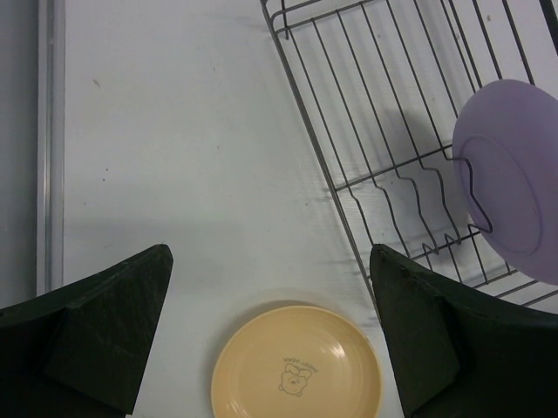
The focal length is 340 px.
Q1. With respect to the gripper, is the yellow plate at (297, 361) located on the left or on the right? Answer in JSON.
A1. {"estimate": "right"}

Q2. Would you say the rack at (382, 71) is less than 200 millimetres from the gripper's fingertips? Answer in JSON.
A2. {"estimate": false}

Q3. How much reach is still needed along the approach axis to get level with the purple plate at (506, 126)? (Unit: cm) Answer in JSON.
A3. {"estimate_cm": 14.2}

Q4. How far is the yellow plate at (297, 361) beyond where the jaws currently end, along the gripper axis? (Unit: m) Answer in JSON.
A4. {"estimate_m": 0.039}

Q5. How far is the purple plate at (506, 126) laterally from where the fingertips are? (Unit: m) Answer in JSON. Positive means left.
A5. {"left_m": -0.186}

